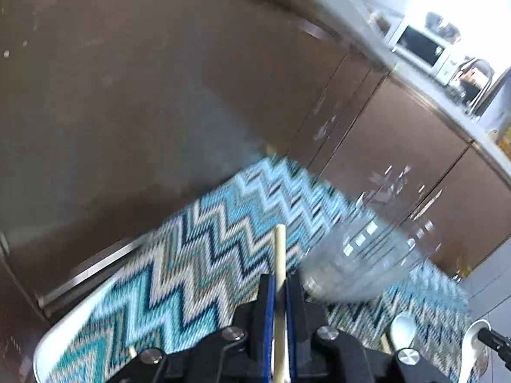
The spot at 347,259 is 8 cm above the work surface.
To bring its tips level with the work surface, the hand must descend 15 cm.
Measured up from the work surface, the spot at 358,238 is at 11 cm.
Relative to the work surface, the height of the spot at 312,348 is 18 cm.
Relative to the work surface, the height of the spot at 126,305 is 0 cm.
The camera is 25 cm above the work surface.
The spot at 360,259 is 9 cm above the work surface.
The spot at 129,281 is 0 cm above the work surface.
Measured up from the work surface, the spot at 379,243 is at 12 cm.
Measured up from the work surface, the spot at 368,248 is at 11 cm.
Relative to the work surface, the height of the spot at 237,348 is 17 cm.
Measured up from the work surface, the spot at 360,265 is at 8 cm.
